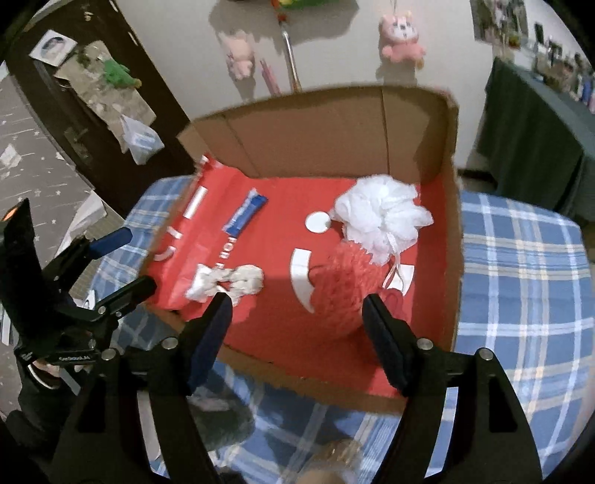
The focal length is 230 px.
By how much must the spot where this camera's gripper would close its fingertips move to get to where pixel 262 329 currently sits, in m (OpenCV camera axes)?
(-0.037, 0.063, 0.106)

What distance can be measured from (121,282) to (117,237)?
27.2cm

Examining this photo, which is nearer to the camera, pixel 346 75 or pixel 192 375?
pixel 192 375

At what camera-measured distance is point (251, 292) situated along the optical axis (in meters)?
0.239

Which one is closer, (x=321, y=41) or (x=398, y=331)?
(x=398, y=331)

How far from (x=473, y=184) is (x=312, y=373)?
4.515ft

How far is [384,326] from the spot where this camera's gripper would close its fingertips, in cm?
5.6

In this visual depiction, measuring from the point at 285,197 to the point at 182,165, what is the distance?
1.432 meters

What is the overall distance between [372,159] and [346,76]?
0.895 meters

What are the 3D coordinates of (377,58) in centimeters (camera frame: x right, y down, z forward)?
(35.9, -78.1, 72.9)

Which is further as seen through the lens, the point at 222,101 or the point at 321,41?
the point at 222,101

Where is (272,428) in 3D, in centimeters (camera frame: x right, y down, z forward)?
(-2.4, 19.4, 17.2)

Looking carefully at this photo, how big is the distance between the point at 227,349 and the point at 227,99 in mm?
1412

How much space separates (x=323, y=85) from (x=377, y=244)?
1.053 metres

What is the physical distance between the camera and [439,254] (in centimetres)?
19.3

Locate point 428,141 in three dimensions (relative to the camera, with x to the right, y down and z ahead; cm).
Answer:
(15.0, -10.8, 21.1)

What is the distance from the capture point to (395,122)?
21.0cm

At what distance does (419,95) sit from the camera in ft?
0.559

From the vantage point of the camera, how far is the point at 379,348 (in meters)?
0.087

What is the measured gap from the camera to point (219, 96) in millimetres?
1174

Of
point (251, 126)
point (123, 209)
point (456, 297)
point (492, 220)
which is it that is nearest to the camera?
point (456, 297)

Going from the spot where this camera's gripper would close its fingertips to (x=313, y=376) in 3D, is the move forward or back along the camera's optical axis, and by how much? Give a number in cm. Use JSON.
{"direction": "forward", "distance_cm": 5.9}

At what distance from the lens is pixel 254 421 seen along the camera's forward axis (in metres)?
0.180

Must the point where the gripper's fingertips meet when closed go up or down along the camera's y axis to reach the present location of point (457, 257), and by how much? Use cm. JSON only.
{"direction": "up", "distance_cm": 2.1}

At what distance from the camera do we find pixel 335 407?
16.7cm

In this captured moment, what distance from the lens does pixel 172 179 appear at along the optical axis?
528 mm

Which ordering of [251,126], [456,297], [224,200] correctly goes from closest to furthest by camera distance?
[456,297], [251,126], [224,200]
